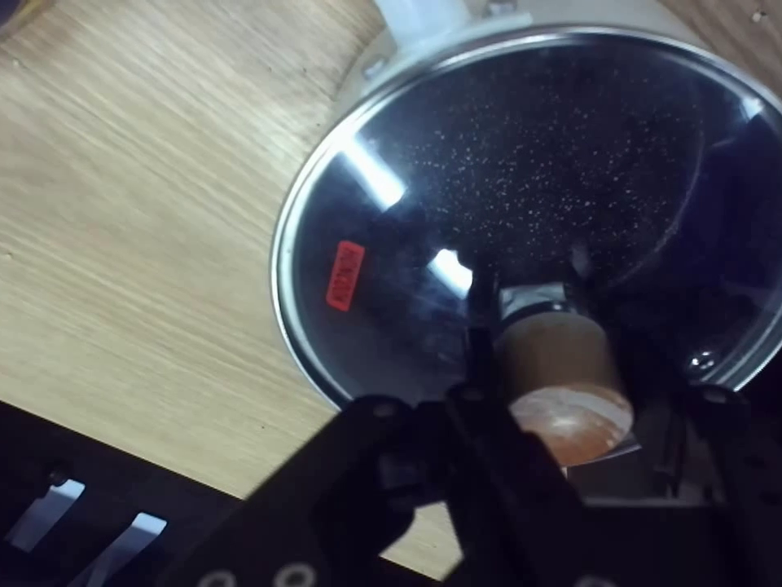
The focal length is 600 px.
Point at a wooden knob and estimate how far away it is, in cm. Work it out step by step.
Pixel: (568, 404)
Edges: (537, 315), (590, 460)
Size in the image = √((590 − 537)² + (460 − 315)²) = 154 px
Actual size ≈ 4.2 cm
Depth = focal length × actual size / size in the image = 600 × 4.2 / 154 = 16.4 cm
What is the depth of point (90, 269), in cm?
28.2
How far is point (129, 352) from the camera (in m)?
0.32
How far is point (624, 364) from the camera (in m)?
0.16
